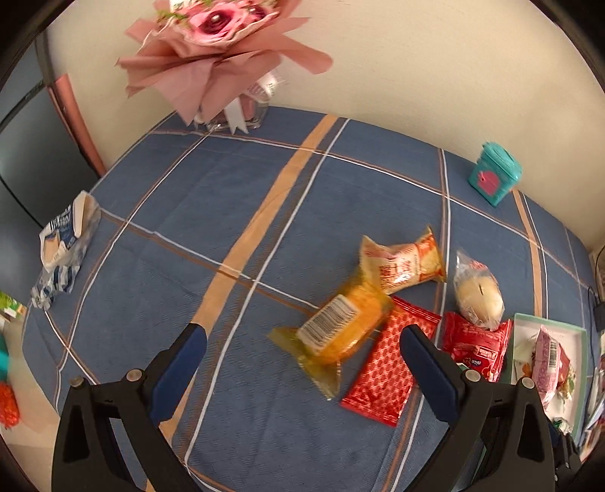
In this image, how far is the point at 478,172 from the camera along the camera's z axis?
0.952ft

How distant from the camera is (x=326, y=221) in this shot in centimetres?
26.9

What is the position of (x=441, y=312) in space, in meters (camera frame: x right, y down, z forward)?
(0.153, 0.057, 0.217)

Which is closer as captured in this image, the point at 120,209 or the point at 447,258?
the point at 447,258

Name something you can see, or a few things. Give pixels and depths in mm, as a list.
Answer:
- orange cake pack (340, 329): 166 mm

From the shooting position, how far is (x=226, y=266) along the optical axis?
24.0 cm

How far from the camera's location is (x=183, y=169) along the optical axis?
1.057 feet

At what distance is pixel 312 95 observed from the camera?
406mm

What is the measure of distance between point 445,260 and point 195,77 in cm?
40.6

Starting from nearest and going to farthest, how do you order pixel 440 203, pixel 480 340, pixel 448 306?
1. pixel 480 340
2. pixel 448 306
3. pixel 440 203

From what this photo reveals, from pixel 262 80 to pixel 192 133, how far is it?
0.20m

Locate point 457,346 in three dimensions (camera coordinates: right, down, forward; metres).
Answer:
(0.149, 0.083, 0.174)

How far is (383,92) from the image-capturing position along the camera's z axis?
1.156ft

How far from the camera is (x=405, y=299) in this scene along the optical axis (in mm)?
224

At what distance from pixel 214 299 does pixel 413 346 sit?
19.1cm

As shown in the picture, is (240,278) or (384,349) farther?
(240,278)

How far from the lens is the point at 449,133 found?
14.02 inches

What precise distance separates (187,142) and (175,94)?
0.525 ft
